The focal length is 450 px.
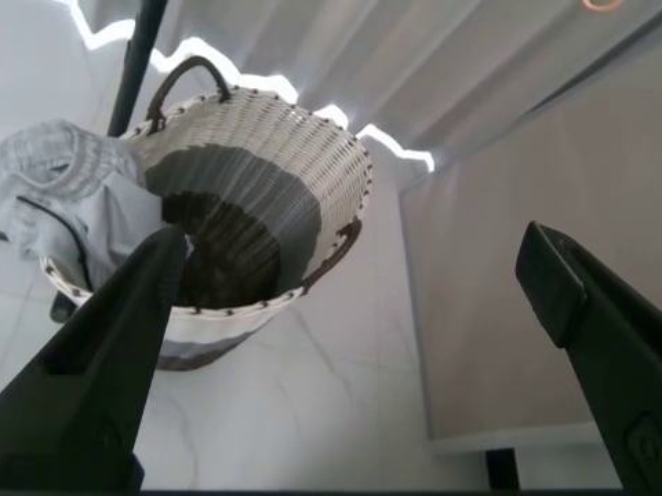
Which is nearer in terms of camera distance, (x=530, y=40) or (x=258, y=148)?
(x=258, y=148)

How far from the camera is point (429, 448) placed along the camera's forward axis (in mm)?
1193

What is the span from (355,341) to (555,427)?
1.650ft

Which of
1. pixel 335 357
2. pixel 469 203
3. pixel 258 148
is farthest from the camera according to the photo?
pixel 469 203

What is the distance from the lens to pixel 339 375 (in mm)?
1129

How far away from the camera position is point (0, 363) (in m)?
0.755

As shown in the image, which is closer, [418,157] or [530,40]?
[530,40]

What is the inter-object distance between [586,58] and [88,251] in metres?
1.345

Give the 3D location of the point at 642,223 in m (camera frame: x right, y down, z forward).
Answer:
(0.661, -0.051, 0.952)

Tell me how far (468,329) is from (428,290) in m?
0.183

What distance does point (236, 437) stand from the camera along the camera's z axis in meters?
0.925

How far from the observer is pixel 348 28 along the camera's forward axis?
3.898 ft

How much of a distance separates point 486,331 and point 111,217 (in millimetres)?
970

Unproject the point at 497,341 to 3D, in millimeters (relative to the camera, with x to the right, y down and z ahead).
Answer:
(419, 236, 1132)

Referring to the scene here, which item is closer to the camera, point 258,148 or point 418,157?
point 258,148

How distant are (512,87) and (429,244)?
1.740 feet

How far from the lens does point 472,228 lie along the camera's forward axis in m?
1.290

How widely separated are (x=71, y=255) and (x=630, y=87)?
1204 mm

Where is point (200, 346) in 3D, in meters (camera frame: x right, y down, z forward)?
(-0.203, 0.153, 0.684)

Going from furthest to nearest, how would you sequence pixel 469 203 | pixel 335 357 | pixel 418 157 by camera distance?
1. pixel 418 157
2. pixel 469 203
3. pixel 335 357

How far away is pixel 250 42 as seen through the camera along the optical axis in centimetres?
123.6

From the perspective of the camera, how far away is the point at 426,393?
48.85 inches

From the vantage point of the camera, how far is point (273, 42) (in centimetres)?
123.6
